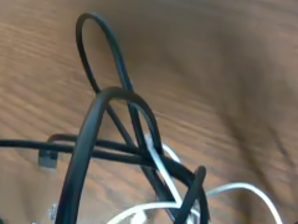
distance from camera to point (191,11) (inches)? -> Approximately 15.5 inches
So how far away from us is point (229,21) in this picture (inches)? -> Approximately 15.2 inches
Depth reading at point (240,193) (inches)? -> Approximately 13.6 inches
